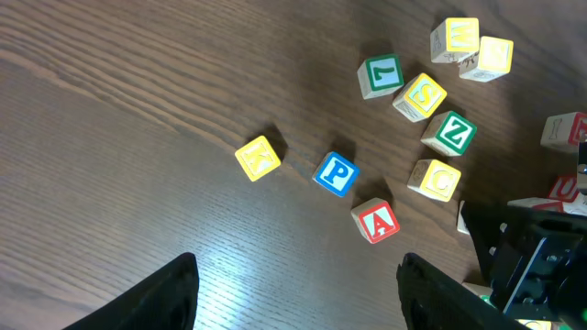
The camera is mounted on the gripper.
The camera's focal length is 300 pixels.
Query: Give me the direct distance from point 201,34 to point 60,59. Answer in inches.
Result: 5.4 in
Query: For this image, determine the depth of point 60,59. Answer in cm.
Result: 28.4 cm
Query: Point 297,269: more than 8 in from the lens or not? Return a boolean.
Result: true
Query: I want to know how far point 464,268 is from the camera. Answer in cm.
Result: 29.5 cm
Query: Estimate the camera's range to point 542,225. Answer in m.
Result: 0.196 m
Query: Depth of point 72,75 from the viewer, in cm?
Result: 28.4 cm
